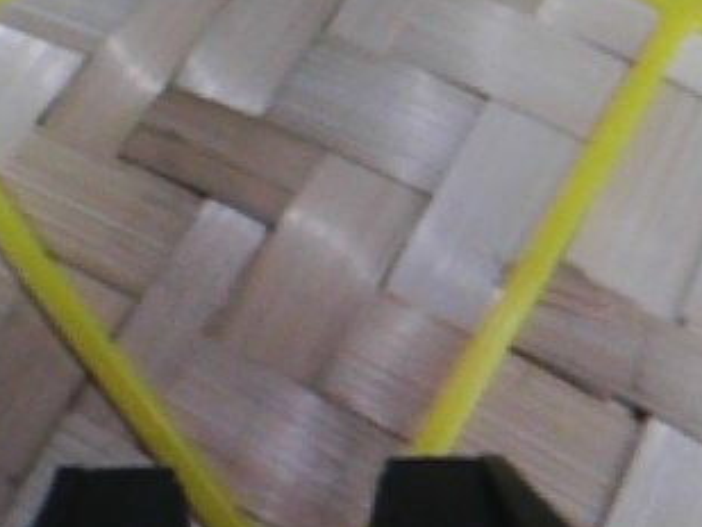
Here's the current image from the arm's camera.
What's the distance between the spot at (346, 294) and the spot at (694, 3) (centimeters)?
6.9
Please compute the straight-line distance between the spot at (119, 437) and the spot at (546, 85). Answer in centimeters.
7.7
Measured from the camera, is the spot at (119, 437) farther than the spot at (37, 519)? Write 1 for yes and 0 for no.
1
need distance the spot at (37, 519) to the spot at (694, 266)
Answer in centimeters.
9.5
